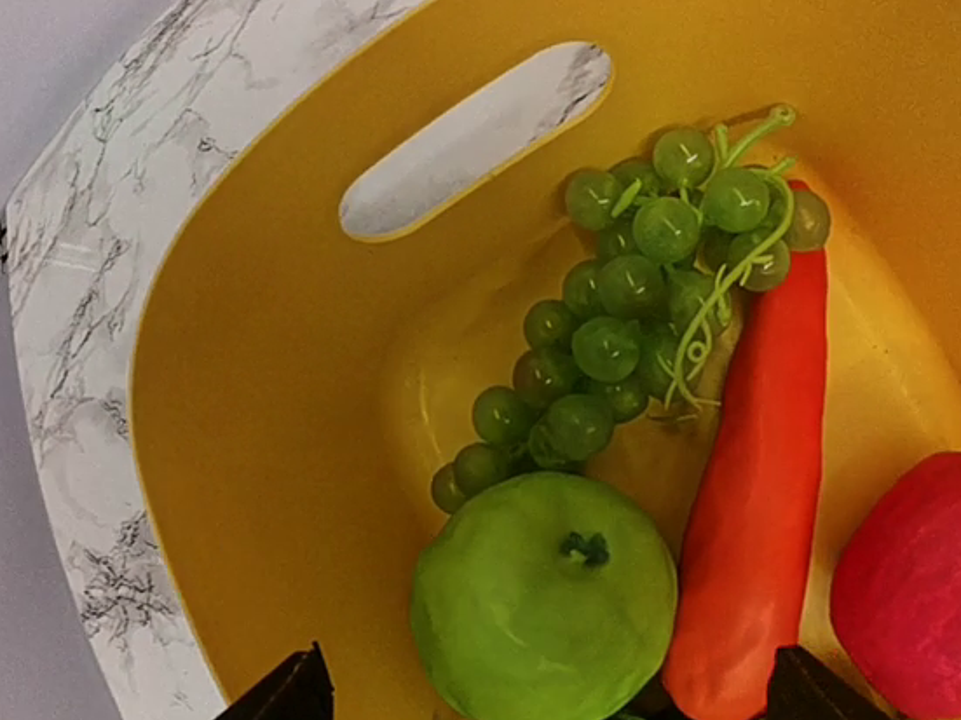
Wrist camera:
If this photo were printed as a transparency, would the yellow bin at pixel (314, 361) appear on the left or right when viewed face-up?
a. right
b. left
b
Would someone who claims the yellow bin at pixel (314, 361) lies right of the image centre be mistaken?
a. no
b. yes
b
